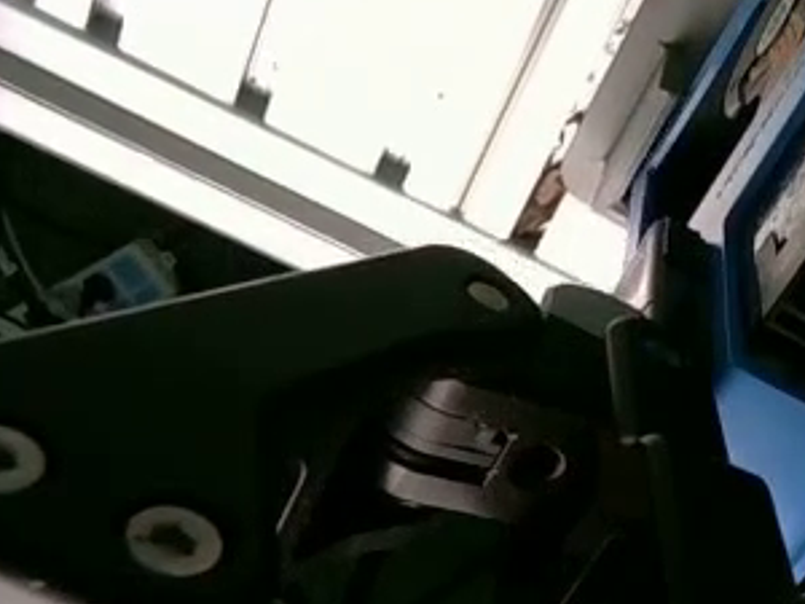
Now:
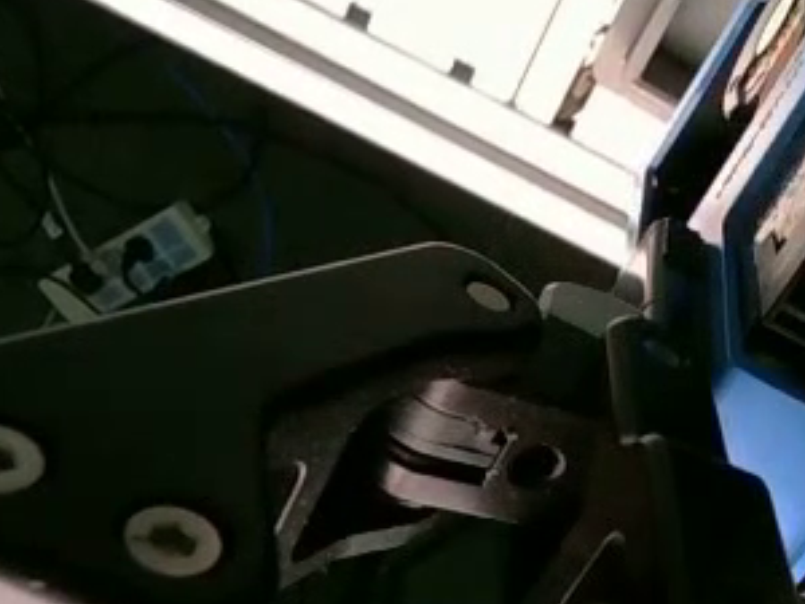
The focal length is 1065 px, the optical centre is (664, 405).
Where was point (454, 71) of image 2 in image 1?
[381, 169]
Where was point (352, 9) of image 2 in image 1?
[245, 94]
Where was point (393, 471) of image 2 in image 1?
moved
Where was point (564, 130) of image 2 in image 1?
[527, 245]
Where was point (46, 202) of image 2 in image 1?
out of view
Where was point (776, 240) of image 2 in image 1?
moved
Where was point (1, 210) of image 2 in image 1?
out of view
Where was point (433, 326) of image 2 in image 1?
on the gripper
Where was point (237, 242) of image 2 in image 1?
[204, 281]
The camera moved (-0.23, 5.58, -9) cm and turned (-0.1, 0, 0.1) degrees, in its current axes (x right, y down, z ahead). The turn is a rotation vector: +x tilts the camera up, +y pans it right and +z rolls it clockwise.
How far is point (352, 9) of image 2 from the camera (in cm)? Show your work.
Same point in image 1: (245, 94)
Lens distortion: small
Without the rotation = (245, 94) rotated by (0.1, 0, -0.1) degrees = (244, 93)
Shift in x = 244 − 352 = -108 px
Pixels from centre = 244 − 664 = -420 px
Depth = (focal length × move right − pixels from centre × move ahead) ÷ shift = (1065 × (-0.23) − (-420) × (-9)) ÷ (-108) = (-244.95 − 3780) ÷ (-108) = -4024.95 ÷ (-108) = 37.3 cm
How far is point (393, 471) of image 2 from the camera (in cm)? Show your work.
Same point in image 1: it moved, so can't triangulate
Depth by eye ≈ 10.6 cm
